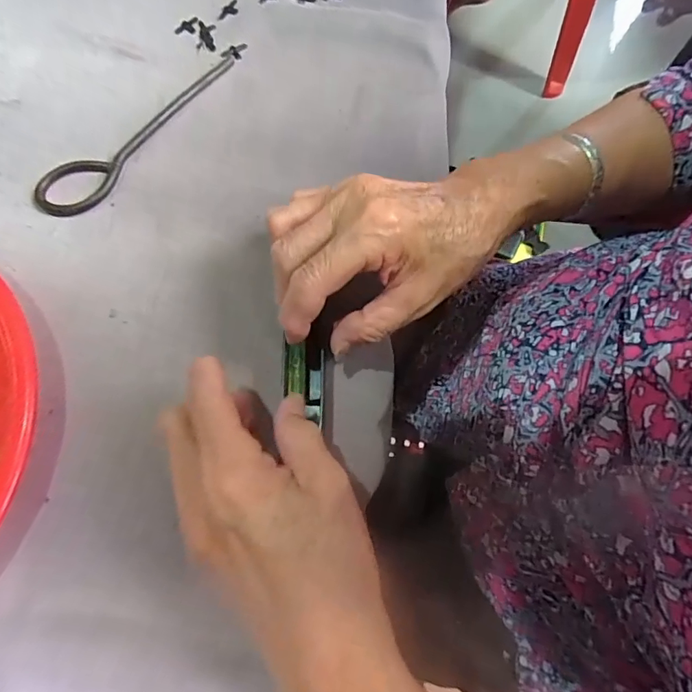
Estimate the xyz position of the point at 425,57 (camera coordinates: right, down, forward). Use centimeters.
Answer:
(6.2, -22.5, 35.6)

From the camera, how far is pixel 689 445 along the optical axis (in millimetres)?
184

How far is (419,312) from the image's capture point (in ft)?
0.780

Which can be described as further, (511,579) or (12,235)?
(12,235)

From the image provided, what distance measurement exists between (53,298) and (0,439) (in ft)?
0.298

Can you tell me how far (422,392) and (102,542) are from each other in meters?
0.259

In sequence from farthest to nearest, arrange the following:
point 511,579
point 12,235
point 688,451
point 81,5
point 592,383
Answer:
1. point 81,5
2. point 12,235
3. point 511,579
4. point 592,383
5. point 688,451

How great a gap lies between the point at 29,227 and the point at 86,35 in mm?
172

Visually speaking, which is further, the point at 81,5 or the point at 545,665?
the point at 81,5

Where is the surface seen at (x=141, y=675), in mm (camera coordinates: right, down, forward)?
(-107, 172, 239)

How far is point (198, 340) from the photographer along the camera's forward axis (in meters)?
0.293

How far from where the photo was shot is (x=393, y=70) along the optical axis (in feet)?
1.154

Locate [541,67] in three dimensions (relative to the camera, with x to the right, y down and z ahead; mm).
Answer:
(473, -672, 1101)

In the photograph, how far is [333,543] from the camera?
0.573ft

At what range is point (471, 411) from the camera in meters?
0.306

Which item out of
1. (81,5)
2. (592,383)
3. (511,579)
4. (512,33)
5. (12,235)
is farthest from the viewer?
(512,33)

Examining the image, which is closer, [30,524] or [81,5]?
[30,524]

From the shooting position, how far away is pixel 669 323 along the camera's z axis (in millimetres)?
212

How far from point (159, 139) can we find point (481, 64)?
98.8cm

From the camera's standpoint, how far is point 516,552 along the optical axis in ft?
0.852

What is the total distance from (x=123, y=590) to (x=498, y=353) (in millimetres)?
259

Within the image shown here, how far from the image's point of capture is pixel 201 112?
13.17 inches

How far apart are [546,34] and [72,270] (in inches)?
48.03
